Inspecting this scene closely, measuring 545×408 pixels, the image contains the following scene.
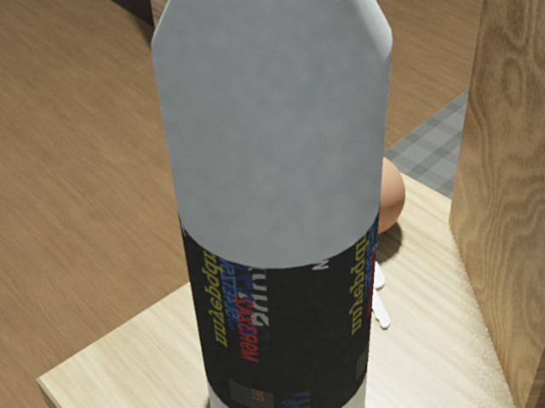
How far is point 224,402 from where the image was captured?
392mm

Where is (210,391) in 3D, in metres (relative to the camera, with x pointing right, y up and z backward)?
(-0.032, -0.098, -0.407)

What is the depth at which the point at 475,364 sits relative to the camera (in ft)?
1.487

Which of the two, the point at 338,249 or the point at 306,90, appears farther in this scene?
the point at 338,249

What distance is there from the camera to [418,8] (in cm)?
215.9

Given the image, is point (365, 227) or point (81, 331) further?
point (81, 331)

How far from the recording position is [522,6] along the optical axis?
0.370m

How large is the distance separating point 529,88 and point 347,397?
17.5 centimetres

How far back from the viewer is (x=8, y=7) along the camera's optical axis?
7.416 ft

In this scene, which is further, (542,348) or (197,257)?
(542,348)

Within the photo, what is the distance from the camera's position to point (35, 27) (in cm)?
216.7

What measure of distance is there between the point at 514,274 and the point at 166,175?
1315mm

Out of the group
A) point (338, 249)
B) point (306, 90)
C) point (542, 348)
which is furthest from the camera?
point (542, 348)

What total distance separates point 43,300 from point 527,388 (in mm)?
1163

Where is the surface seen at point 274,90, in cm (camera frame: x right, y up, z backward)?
(0.1, 3.7, -25.1)

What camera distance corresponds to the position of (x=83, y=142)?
1773 mm

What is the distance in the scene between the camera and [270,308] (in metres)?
0.322

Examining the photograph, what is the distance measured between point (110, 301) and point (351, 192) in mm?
1188

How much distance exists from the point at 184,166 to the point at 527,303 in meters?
0.206

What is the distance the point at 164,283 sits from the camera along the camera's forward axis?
1.447 metres

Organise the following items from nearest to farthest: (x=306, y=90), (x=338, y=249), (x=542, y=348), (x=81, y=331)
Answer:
(x=306, y=90)
(x=338, y=249)
(x=542, y=348)
(x=81, y=331)

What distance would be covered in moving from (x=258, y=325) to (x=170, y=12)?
137mm

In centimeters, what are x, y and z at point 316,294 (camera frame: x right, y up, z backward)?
(1.8, -3.7, -32.0)
